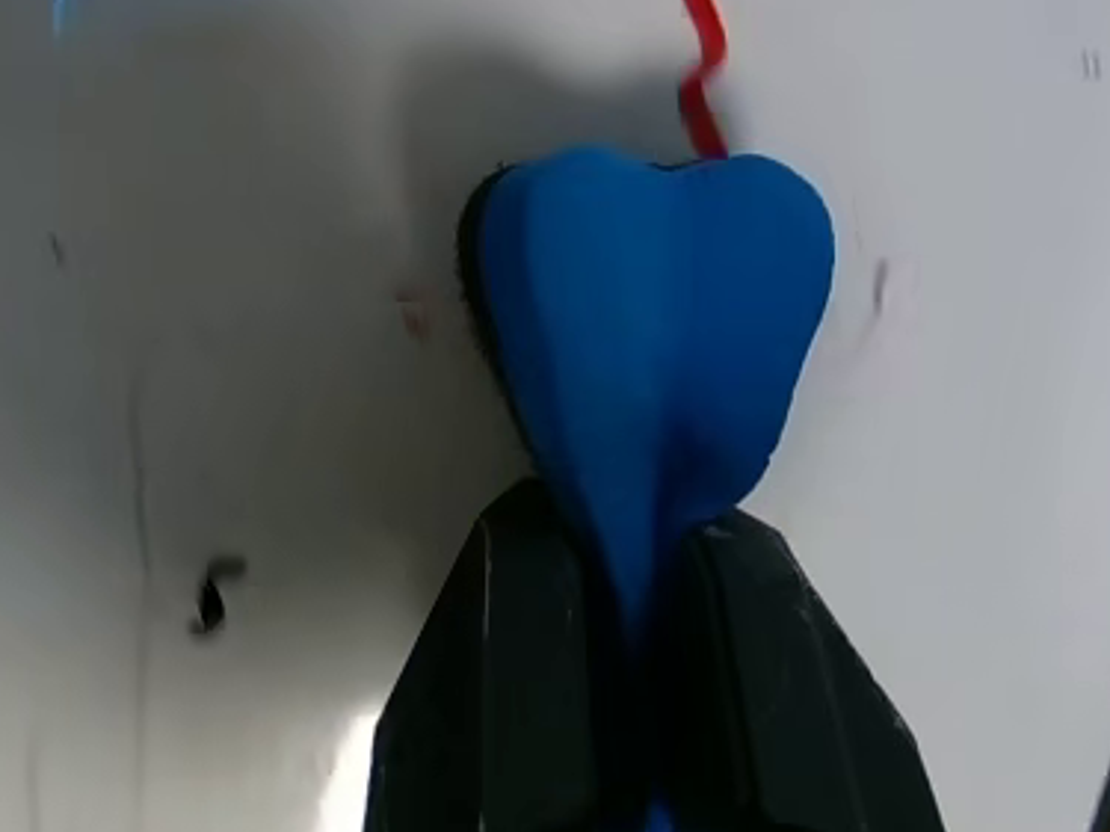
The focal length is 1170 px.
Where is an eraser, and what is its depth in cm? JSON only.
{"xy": [658, 327], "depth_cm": 10.9}
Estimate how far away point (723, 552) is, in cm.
10.3
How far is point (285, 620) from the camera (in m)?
0.131
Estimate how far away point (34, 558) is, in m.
0.118
